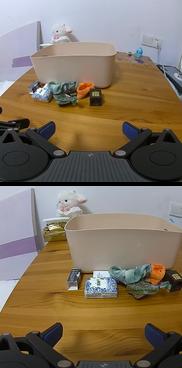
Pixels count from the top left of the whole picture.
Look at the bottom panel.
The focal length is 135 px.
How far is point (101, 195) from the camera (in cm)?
60.4
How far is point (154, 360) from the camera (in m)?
0.062
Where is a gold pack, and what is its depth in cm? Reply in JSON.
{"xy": [54, 233], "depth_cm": 52.3}
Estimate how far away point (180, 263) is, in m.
0.386
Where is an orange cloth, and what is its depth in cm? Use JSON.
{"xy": [157, 272], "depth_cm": 30.4}
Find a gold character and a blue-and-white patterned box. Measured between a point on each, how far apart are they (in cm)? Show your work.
Gold character: pixel (176, 276), depth ≈ 27.8 cm
Blue-and-white patterned box: pixel (101, 288), depth ≈ 27.0 cm
Offset in the image plane ≈ 17.4 cm
Depth offset = 27.8 - 27.0 = 0.8 cm
Distance = √(offset in the image plane² + depth offset²) = √(17.4² + 0.8²) = 17.4 cm
